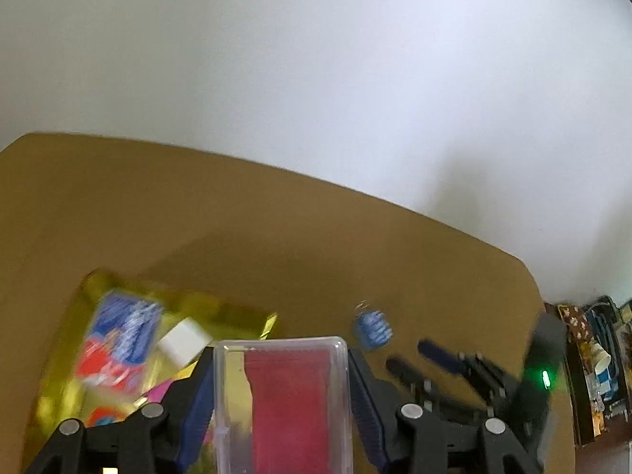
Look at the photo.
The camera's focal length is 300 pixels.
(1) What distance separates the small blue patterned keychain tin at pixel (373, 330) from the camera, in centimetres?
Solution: It's 33.0 centimetres away.
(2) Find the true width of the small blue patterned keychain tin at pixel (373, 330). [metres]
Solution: 0.044 metres wide.
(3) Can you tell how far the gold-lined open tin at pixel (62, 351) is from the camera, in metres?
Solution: I'd say 0.231 metres.
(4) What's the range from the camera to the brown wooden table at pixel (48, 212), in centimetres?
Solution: Estimated at 30.9 centimetres.
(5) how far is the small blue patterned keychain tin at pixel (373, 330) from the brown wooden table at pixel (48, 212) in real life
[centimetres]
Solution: Roughly 45.5 centimetres in a straight line.
